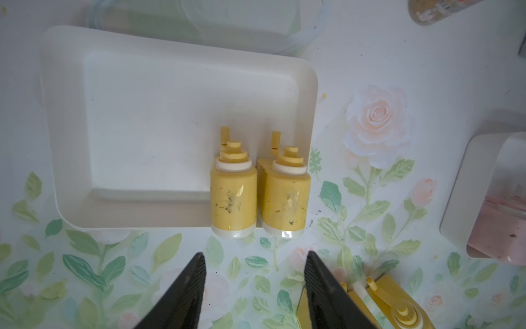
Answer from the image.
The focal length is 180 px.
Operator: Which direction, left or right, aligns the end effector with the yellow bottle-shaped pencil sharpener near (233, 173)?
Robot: left
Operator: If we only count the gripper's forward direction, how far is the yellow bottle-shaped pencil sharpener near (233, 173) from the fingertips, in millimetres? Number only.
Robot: 82
